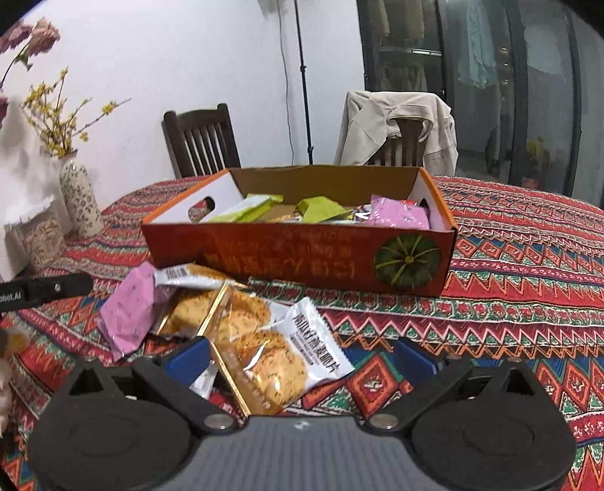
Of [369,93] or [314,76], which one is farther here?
[314,76]

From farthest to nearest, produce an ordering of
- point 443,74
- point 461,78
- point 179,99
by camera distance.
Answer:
point 461,78 > point 443,74 > point 179,99

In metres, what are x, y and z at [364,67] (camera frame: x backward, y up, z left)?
(-1.456, 1.354, -0.401)

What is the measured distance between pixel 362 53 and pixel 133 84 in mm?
1510

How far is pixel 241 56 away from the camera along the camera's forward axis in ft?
3.580

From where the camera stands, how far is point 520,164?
1.488 metres

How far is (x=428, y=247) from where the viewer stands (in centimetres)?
21.2

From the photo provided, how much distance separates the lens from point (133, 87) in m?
0.600

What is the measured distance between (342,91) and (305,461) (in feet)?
6.332

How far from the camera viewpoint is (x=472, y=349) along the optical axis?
184 millimetres

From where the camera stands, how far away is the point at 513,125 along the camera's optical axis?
56.57 inches

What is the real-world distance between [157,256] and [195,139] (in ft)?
2.649

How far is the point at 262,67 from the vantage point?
1277 millimetres

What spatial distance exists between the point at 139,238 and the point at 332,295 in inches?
14.16

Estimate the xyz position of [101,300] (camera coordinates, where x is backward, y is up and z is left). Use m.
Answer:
(-0.277, -0.034, 0.246)

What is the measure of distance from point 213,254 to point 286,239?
0.084m

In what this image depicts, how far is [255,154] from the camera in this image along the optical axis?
1.383 meters

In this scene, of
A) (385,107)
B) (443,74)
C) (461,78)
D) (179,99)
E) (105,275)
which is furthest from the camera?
(461,78)

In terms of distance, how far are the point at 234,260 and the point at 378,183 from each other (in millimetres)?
257

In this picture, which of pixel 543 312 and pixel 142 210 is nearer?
pixel 543 312

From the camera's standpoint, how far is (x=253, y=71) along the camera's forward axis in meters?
1.214

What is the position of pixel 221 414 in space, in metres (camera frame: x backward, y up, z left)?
(-0.058, -0.033, 0.019)
